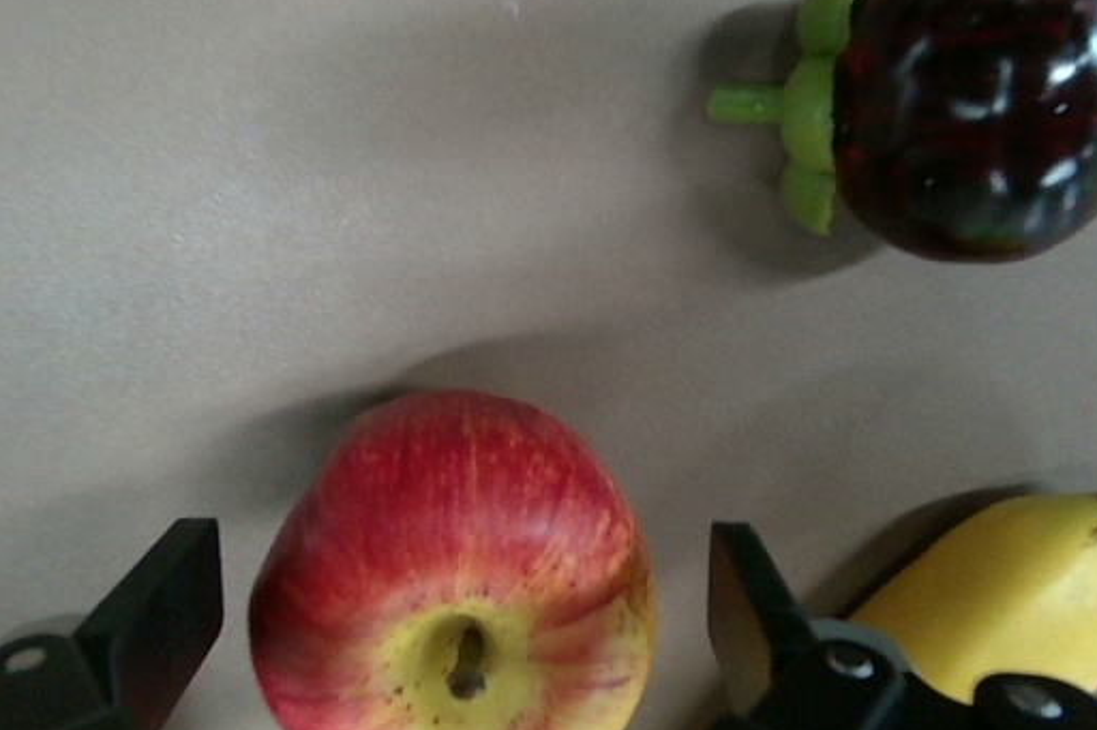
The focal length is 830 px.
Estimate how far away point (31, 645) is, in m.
0.106
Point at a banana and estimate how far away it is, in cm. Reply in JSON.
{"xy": [1040, 585], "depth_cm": 17.5}
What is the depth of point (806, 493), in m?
0.202
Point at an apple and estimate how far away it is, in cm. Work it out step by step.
Position in the image: (451, 606)
Edge pixels: (260, 574), (650, 574)
Span in pixels = 650 - 260 = 390 px
True span ~ 6.7 cm
Depth = focal length * true span / span in pixels = 830 * 6.7 / 390 = 14.3 cm
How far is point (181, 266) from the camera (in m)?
0.186
